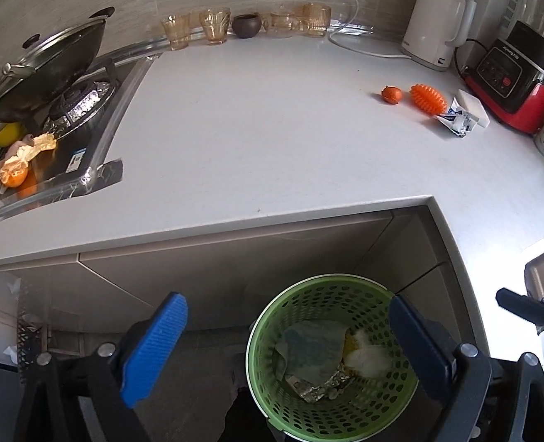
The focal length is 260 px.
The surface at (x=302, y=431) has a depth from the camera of 26.8 centimeters.
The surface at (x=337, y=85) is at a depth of 38.6 centimeters.
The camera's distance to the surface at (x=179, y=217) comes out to 25.0 centimeters.
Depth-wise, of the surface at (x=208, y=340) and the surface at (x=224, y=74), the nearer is the surface at (x=224, y=74).
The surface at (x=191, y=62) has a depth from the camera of 45.4 centimeters.
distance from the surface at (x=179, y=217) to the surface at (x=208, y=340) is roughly 83.1 centimeters
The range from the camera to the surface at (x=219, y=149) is 30.1 centimeters.
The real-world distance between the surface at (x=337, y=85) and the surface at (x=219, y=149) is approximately 24.4 centimeters.
